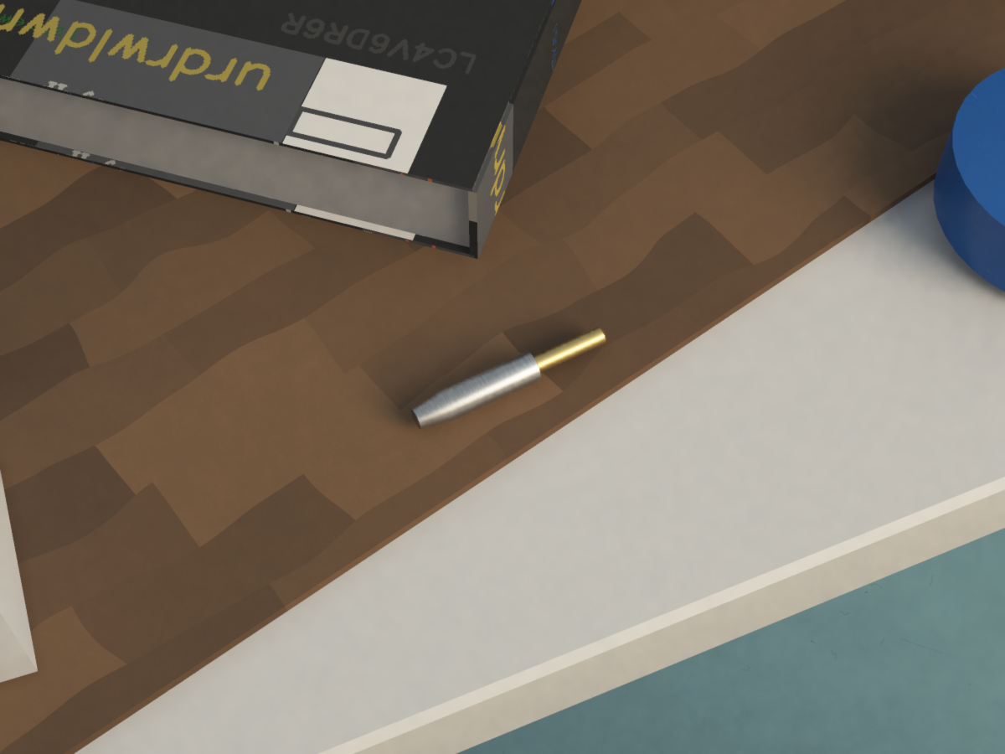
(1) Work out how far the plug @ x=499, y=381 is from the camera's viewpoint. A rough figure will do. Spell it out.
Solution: thirty-four centimetres
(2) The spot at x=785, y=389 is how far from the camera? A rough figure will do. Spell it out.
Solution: thirty-five centimetres
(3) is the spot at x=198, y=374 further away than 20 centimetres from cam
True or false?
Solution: true
